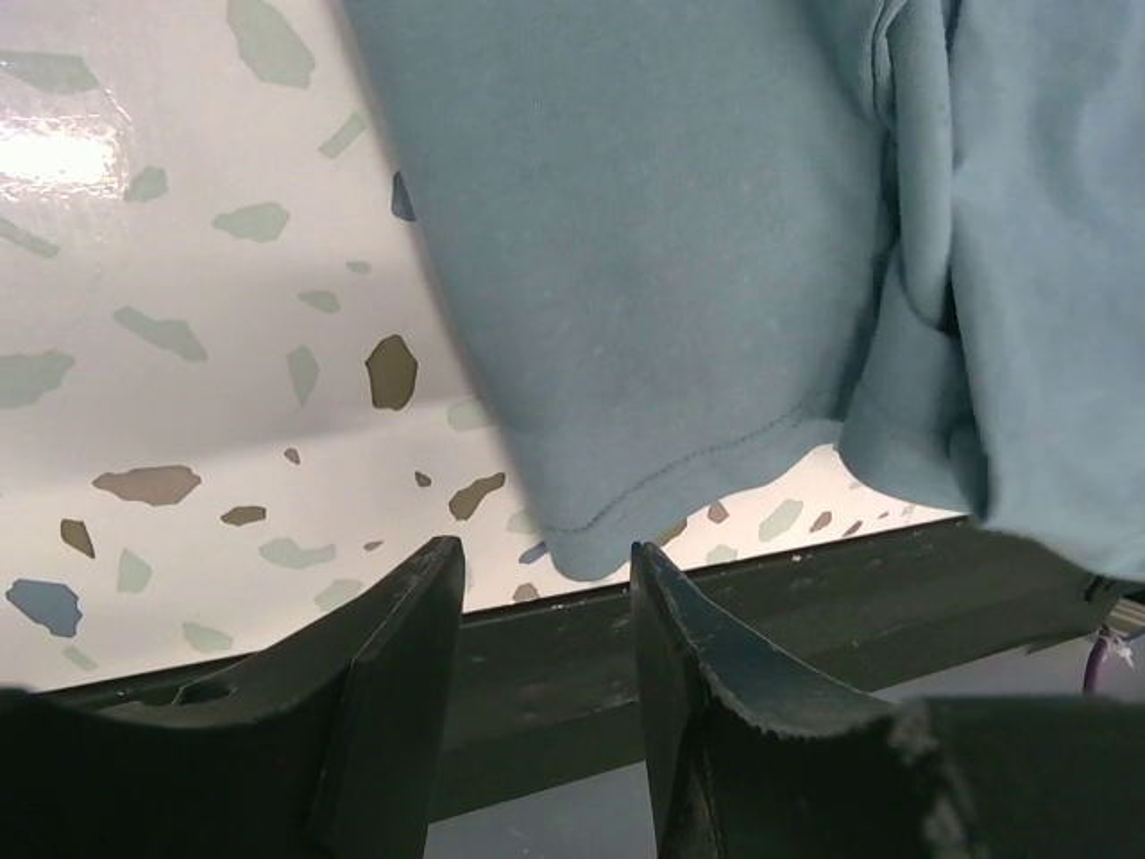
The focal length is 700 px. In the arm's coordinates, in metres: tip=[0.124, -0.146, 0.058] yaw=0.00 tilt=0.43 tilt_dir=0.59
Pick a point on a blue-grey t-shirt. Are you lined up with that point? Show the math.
Blue-grey t-shirt: pixel (741, 233)
Going straight down, the gripper lands at: (483, 424)
Offset right in the image ≈ 0.071 m
Offset up in the image ≈ 0.045 m
Image right, in the arm's axes = (cos(yaw), sin(yaw)) = (cos(0.00), sin(0.00)) = (1.000, 0.000)
Image up, in the arm's axes = (-sin(yaw), cos(yaw)) = (0.000, 1.000)
Move = offset right × image right + offset up × image up = 0.071 × (1.000, 0.000) + 0.045 × (0.000, 1.000) = (0.071, 0.045) m
Target = tip + move = (0.124, -0.146) + (0.071, 0.045) = (0.195, -0.101) m
Distance to move = √(0.071² + 0.045²) = 0.084 m
Lined up (within 0.02 m)? 0.084 ≥ 0.02, so no
